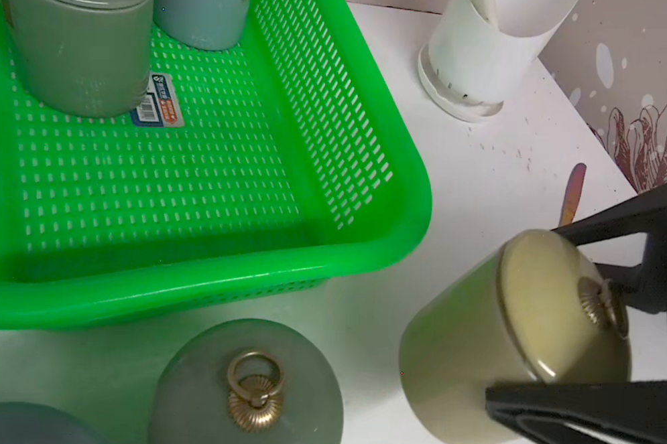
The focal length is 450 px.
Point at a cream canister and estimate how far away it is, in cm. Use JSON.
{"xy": [469, 362], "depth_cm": 19.0}
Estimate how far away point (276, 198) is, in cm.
35.2
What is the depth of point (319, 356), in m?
0.214
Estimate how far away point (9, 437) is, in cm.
14.7
